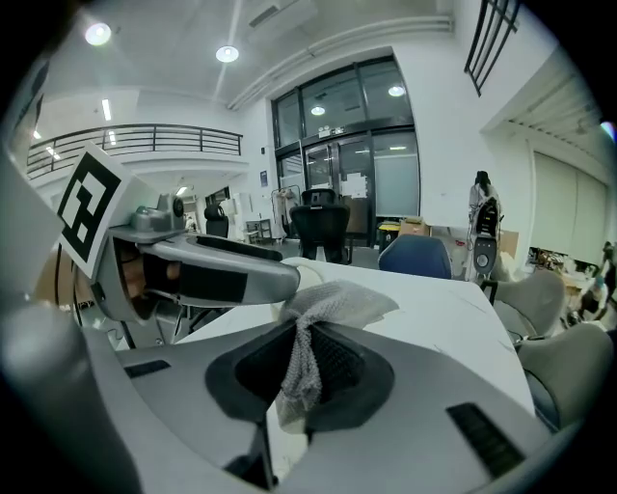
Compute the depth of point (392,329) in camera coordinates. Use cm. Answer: Around 26.4 centimeters
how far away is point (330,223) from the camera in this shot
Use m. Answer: Around 1.164 meters
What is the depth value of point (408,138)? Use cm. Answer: Around 201.3 centimeters
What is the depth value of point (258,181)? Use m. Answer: Around 3.981 meters
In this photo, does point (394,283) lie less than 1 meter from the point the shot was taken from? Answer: Yep
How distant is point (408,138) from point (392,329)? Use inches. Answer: Around 133.5 inches
